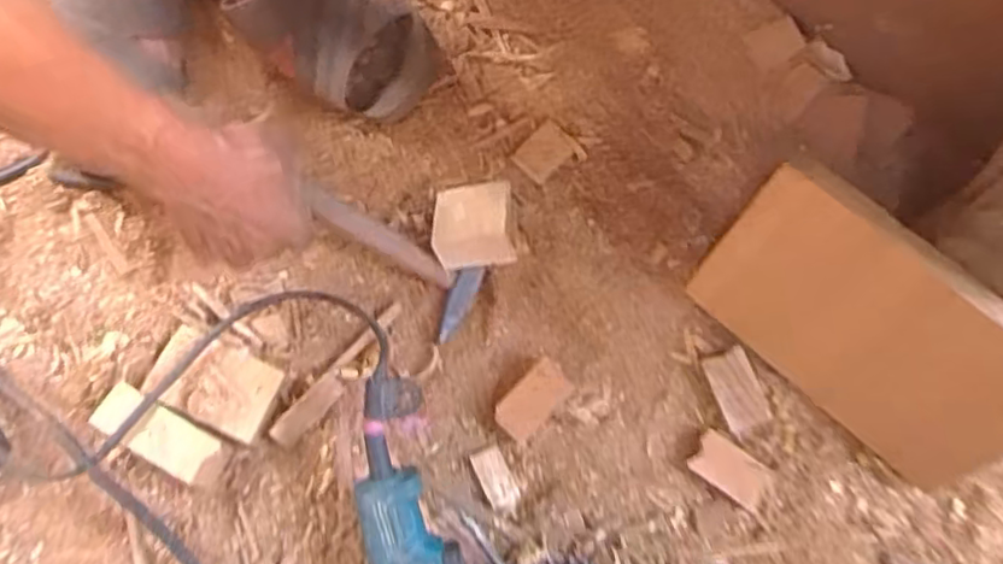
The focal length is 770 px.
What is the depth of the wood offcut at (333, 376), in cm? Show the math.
Edge pixels: (402, 307), (271, 440)
Physical span: about 14.9 cm
Span in pixels = sqrt((402 - 271)^2 + (440 - 307)^2) = 187 px
Distance = focal length * physical span / span in pixels = 770 * 14.9 / 187 = 61.4 cm
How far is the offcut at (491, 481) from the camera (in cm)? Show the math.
Edge pixels: (482, 449), (511, 510)
Physical span: about 5.3 cm
Span in pixels = sqrt((511 - 482)^2 + (510 - 449)^2) = 68 px
Distance = focal length * physical span / span in pixels = 770 * 5.3 / 68 = 60.0 cm
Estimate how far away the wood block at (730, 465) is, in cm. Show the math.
Edge pixels: (700, 437), (770, 487)
Physical span: about 6.7 cm
Span in pixels = sqrt((770 - 700)^2 + (487 - 437)^2) = 86 px
Distance = focal length * physical span / span in pixels = 770 * 6.7 / 86 = 60.0 cm
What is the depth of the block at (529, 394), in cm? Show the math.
Edge pixels: (560, 366), (501, 429)
Physical span: about 6.7 cm
Span in pixels = sqrt((560 - 501)^2 + (429 - 366)^2) = 86 px
Distance = focal length * physical span / span in pixels = 770 * 6.7 / 86 = 60.0 cm
